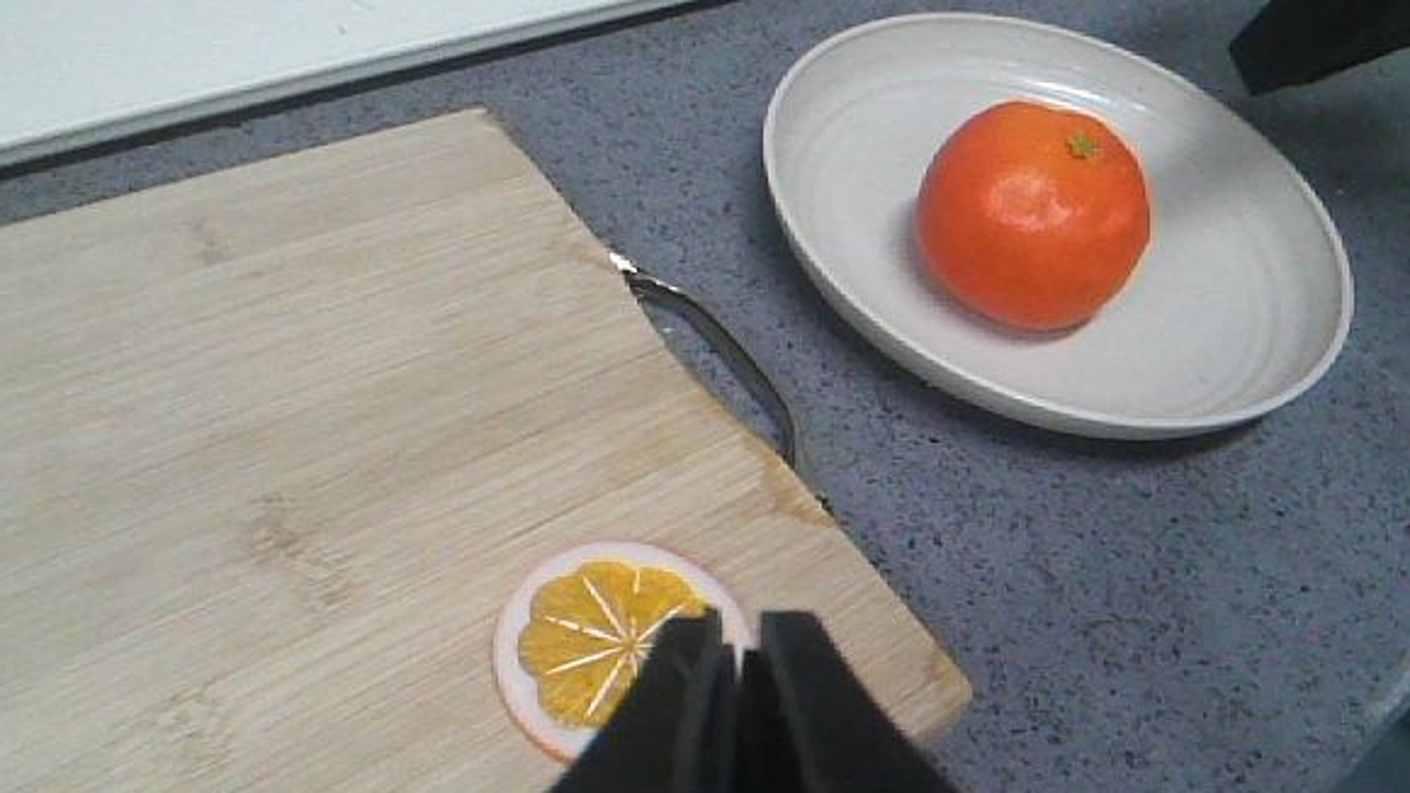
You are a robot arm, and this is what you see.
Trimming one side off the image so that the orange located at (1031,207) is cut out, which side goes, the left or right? right
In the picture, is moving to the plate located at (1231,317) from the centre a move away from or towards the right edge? towards
